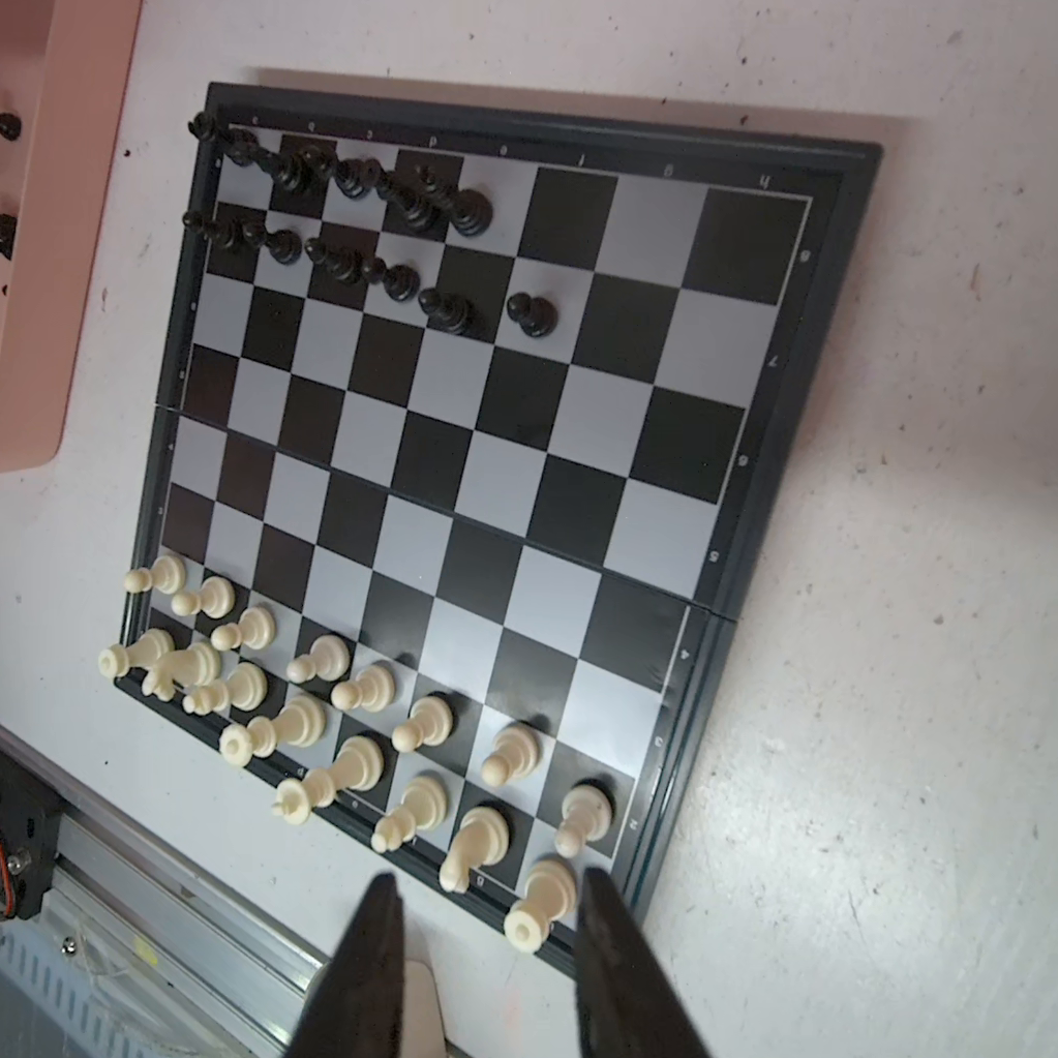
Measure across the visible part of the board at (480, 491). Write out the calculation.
True size ≈ 24.8 cm
Opposite edges: (414, 877), (545, 115)
Size in pixels = √((545 - 414)² + (877 - 115)²) = 773 px
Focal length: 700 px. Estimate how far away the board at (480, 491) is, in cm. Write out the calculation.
Depth = focal length × true size / size in pixels = 700 × 24.8 / 773 = 22.5 cm
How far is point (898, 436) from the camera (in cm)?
20.0
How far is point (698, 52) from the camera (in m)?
0.219
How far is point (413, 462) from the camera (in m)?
0.247
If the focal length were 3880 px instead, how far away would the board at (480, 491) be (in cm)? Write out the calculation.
Depth = focal length × true size / size in pixels = 3880 × 24.8 / 773 = 124.5 cm
